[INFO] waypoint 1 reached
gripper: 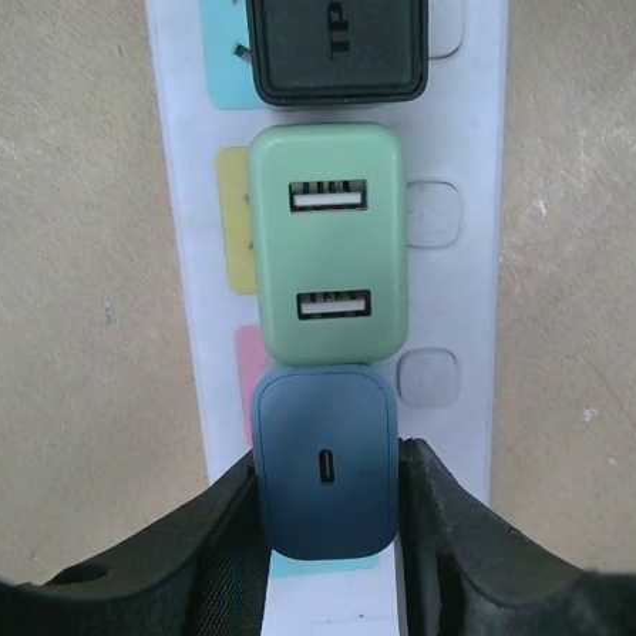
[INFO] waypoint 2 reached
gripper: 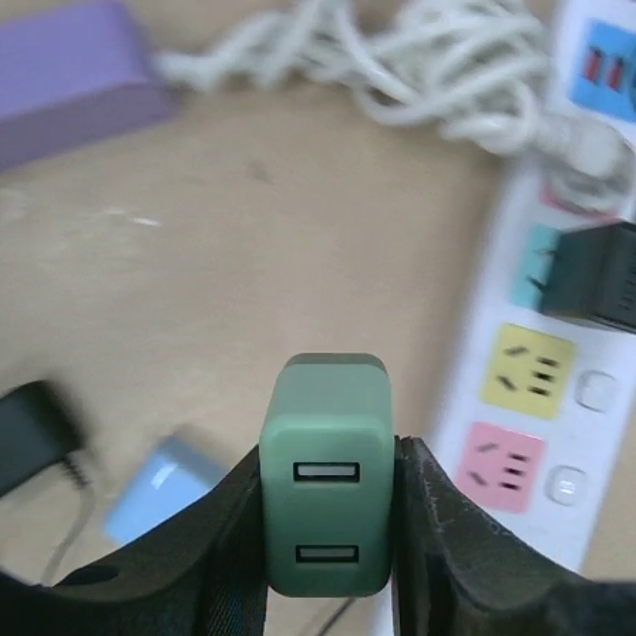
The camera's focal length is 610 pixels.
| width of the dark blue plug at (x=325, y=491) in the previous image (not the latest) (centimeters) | 2.9 |
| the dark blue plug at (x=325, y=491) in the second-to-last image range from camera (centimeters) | 12.7 |
